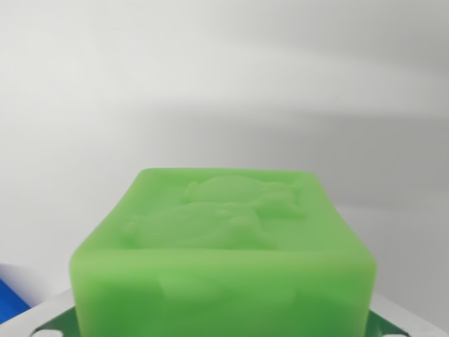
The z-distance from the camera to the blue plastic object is twenty-five centimetres.
